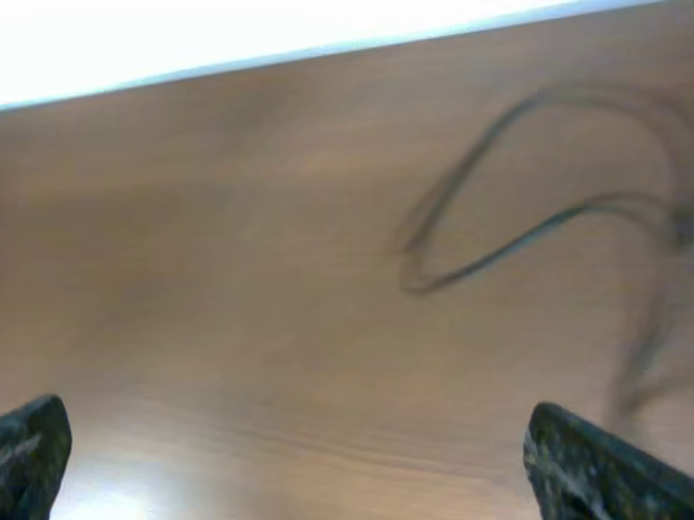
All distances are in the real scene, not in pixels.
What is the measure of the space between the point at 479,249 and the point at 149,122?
0.43 meters

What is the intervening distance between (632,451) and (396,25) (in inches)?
19.44

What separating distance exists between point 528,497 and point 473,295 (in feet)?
0.54

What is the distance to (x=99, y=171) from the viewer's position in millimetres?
588

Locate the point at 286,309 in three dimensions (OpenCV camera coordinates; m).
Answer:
(-0.061, 0.050, 0.471)

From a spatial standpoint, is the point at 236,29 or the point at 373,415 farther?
the point at 236,29

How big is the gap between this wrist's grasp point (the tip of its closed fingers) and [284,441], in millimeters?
381

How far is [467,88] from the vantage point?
45.8 centimetres

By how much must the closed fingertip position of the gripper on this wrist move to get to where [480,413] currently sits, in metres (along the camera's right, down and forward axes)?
(0.119, 0.093, 0.306)

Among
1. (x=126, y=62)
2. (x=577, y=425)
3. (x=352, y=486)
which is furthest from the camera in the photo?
(x=126, y=62)

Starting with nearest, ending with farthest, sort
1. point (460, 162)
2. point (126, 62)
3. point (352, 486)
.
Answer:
point (352, 486) < point (460, 162) < point (126, 62)

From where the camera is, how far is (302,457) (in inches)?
17.19

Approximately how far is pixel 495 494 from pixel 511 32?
0.41m

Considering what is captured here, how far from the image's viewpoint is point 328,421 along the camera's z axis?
1.432 feet

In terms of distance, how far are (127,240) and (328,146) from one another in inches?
10.73

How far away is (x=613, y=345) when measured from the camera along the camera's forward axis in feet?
1.26

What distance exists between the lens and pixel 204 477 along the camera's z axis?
1.516 ft

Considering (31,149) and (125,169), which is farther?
(31,149)

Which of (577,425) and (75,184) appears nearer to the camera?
(577,425)

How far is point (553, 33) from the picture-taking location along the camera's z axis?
17.47 inches

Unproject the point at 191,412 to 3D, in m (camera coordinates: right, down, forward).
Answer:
(-0.164, 0.161, 0.480)

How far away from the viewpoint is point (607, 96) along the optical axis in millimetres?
420

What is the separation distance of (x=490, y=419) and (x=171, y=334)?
0.34 m

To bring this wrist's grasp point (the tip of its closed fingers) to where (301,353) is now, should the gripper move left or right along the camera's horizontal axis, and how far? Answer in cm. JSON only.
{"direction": "left", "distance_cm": 3.6}

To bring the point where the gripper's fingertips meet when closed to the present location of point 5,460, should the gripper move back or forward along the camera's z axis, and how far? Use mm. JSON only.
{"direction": "back", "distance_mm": 25}

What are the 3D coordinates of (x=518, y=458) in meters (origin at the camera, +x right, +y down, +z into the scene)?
(0.135, 0.158, 0.386)

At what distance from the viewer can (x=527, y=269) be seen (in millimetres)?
412
